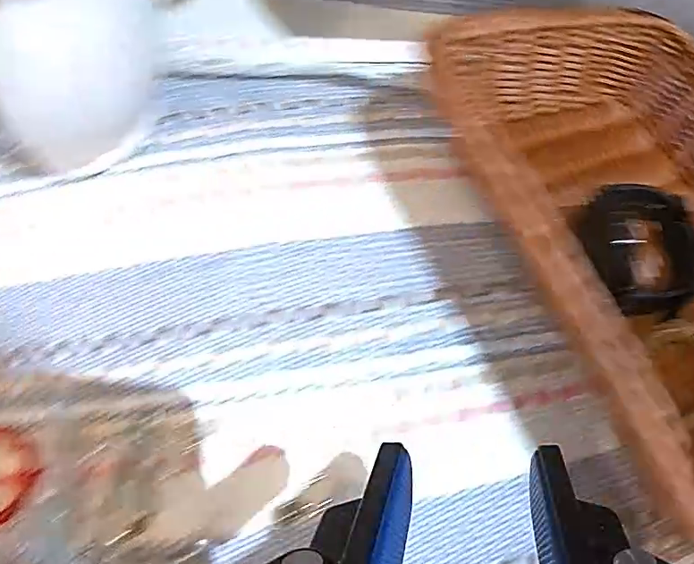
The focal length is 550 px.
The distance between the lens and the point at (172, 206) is 26.2 centimeters.
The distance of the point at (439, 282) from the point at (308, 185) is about 8.1 centimeters.
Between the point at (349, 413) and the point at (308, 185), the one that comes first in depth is the point at (349, 413).
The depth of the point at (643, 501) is 20.9 centimeters.
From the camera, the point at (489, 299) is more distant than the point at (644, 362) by 8.2 centimeters.
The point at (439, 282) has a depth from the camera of 25.3 centimeters.
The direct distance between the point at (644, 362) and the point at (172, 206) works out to 22.1 centimeters.
